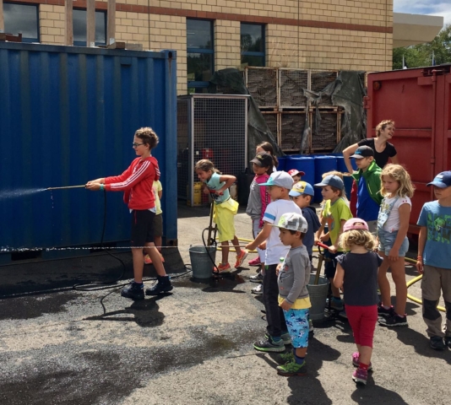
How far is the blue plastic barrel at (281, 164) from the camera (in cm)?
1457.0
